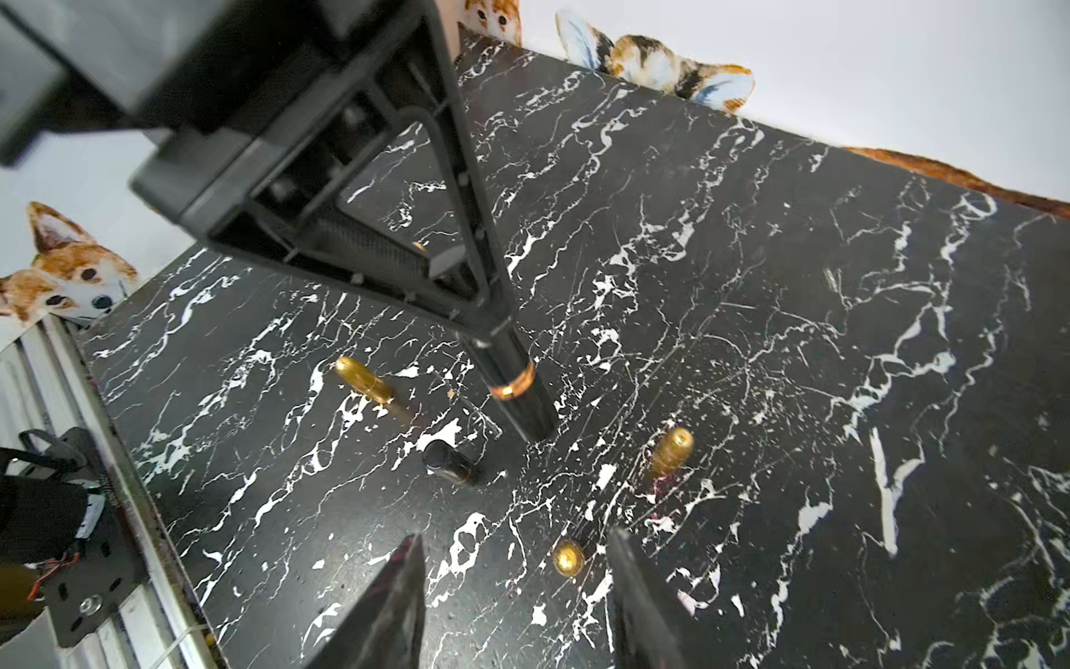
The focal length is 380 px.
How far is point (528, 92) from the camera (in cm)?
53.5
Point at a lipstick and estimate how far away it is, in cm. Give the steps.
Location: (519, 388)
Edge pixels: (491, 394), (535, 369)
Apparent size = √((535 − 491)² + (394 − 369)²) = 51 px
Real size ≈ 1.8 cm
Depth = focal length × real size / apparent size = 380 × 1.8 / 51 = 13.4 cm
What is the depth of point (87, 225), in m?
0.488
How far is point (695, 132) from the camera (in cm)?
44.4
